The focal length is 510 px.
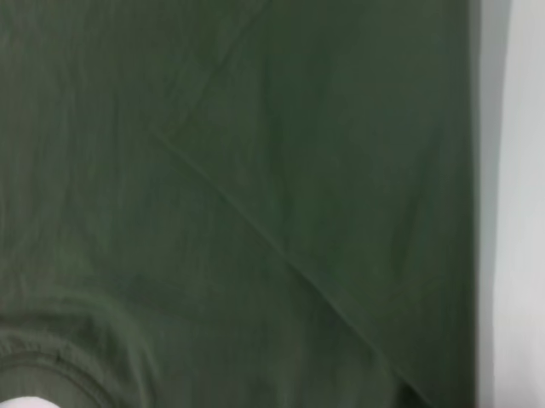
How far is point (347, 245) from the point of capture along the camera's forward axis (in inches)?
8.72

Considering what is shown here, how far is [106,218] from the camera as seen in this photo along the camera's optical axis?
305mm

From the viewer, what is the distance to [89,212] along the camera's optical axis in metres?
0.314

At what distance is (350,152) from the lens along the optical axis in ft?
0.744

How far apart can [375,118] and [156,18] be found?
0.521 feet

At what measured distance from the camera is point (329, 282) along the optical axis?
0.224 m

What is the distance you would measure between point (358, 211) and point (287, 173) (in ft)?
0.136

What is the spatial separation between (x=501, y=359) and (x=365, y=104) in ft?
0.377

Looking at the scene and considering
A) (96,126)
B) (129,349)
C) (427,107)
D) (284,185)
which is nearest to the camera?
(427,107)

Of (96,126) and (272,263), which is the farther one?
(96,126)

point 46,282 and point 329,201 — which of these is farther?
point 46,282

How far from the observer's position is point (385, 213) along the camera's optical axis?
0.704 feet

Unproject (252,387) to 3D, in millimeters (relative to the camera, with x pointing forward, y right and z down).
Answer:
(237, -12, 84)

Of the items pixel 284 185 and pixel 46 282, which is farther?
pixel 46 282

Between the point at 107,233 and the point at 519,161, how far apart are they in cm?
22.1

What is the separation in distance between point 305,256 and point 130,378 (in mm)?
123

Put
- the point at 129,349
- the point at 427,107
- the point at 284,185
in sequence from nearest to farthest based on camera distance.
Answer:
the point at 427,107 < the point at 284,185 < the point at 129,349

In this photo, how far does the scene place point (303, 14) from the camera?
0.250 m

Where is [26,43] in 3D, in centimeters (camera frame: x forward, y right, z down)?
(37.1, -17.8, -11.5)

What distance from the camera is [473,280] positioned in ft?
0.643

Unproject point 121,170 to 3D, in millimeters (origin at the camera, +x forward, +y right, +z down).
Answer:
(304, -92, -20)

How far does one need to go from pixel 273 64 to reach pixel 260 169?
5.3 cm

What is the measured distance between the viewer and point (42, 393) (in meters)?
0.315
